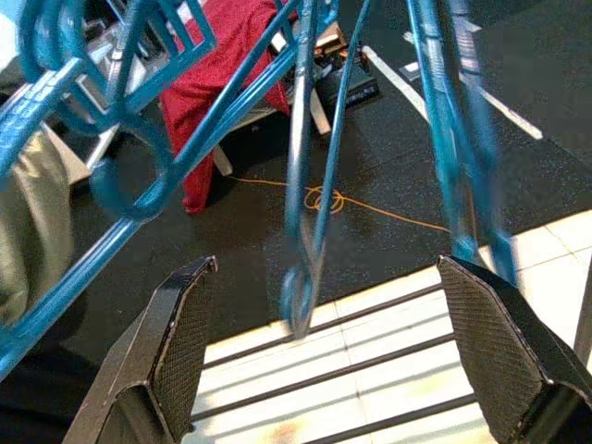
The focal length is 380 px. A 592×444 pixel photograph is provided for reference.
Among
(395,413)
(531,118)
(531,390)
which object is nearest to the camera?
(531,390)

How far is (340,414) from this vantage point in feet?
2.61

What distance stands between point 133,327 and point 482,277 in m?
0.08

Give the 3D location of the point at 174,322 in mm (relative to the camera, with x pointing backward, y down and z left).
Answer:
(-79, 22, 25)

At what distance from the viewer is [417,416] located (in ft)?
2.39

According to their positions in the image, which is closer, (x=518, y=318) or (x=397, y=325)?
(x=518, y=318)

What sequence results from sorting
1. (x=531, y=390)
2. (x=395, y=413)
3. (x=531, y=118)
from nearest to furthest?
(x=531, y=390)
(x=395, y=413)
(x=531, y=118)

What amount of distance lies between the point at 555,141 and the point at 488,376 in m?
1.21

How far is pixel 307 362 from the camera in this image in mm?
899

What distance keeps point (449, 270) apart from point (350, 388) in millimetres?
806

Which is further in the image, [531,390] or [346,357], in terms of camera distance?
[346,357]

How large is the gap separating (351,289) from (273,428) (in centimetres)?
36.8

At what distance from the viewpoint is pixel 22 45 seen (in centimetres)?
14.0

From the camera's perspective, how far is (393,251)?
39.49 inches

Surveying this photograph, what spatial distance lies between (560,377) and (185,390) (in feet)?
0.23

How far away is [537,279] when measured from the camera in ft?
2.68

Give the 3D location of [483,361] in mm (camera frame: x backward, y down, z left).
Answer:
(-83, 32, -42)

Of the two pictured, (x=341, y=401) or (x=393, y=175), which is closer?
(x=341, y=401)

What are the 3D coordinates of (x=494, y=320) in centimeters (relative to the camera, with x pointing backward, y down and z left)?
(-8.1, 2.2, -4.3)

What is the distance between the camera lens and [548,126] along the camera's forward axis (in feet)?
3.58

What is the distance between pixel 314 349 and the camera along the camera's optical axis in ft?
3.00

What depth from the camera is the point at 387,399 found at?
784 millimetres

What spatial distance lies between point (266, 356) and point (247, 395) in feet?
0.33
